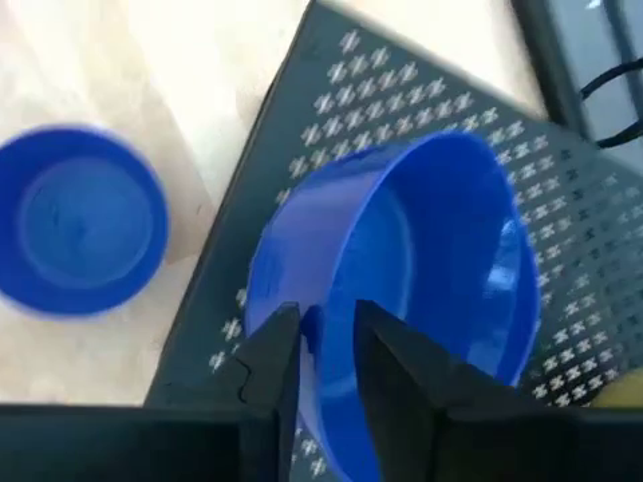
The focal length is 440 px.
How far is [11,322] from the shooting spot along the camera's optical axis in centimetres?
28.4

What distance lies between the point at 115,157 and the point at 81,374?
0.16 m

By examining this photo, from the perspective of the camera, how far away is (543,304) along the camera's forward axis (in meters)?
0.25

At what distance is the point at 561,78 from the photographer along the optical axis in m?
0.41

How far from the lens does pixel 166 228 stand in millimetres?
295

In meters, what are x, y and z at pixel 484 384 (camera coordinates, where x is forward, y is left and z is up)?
(0.066, -0.024, -0.021)

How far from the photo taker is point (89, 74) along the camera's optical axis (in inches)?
11.63

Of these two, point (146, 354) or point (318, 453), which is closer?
point (318, 453)

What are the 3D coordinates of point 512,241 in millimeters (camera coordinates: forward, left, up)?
(164, -69, 0)

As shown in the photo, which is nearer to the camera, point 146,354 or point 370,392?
point 370,392

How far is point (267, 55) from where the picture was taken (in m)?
0.33

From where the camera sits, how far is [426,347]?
0.08m

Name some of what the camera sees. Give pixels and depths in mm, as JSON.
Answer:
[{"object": "cobalt blue mini bowl", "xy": [399, 255], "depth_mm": 175}]

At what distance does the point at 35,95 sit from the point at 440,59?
0.32m

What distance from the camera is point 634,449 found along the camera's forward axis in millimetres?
38

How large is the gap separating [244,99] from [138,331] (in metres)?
0.19

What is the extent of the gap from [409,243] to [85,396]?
0.27m

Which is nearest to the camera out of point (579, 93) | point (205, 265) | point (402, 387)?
point (402, 387)
